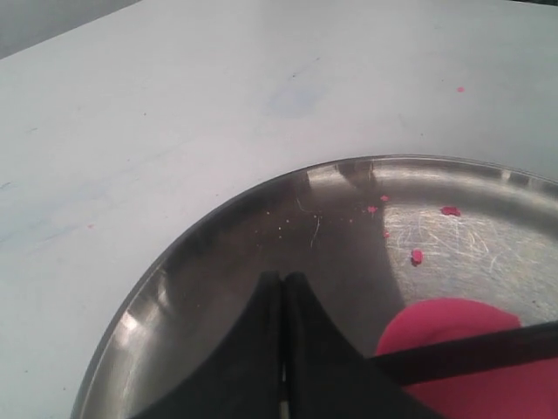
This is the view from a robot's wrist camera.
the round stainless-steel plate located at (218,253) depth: 20.8 cm
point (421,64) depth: 37.3 cm
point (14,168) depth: 27.9 cm
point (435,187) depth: 23.7 cm
